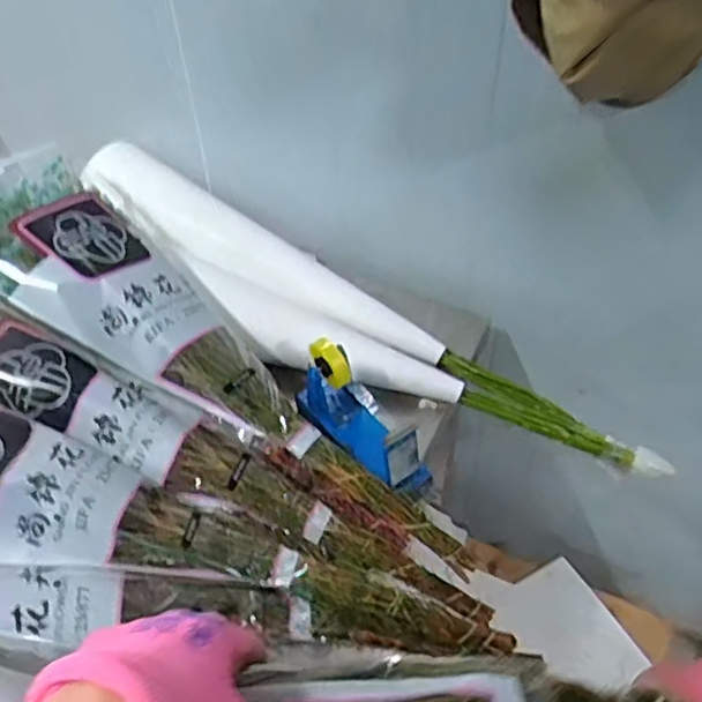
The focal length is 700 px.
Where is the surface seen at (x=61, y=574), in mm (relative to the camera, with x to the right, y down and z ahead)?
(-278, 215, 672)

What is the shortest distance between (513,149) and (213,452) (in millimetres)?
517

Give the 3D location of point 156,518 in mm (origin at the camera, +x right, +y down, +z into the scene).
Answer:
(-197, 170, 707)

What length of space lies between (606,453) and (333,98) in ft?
1.84

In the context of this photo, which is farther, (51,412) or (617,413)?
(617,413)

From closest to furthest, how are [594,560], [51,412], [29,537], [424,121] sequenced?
[29,537]
[51,412]
[424,121]
[594,560]

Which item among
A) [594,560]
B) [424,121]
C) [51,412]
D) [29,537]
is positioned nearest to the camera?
[29,537]

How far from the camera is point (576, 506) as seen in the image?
1252 mm

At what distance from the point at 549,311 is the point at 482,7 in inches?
19.54

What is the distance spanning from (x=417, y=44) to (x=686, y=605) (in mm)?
1200

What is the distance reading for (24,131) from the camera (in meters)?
1.12

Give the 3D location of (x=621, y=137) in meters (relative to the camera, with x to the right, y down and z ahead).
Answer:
(0.269, -0.212, 0.694)

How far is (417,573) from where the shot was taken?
73.9 cm

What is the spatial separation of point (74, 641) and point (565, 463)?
0.81m

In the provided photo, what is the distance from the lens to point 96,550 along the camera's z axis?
0.69 m

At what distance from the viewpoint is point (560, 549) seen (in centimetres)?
137.3

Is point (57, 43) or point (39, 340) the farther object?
point (57, 43)

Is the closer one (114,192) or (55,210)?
(55,210)

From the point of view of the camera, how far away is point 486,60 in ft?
2.44

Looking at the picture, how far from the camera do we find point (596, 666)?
1.22m

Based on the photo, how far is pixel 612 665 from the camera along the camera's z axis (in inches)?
48.16

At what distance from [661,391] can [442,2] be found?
2.108 ft

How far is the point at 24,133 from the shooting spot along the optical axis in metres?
1.13
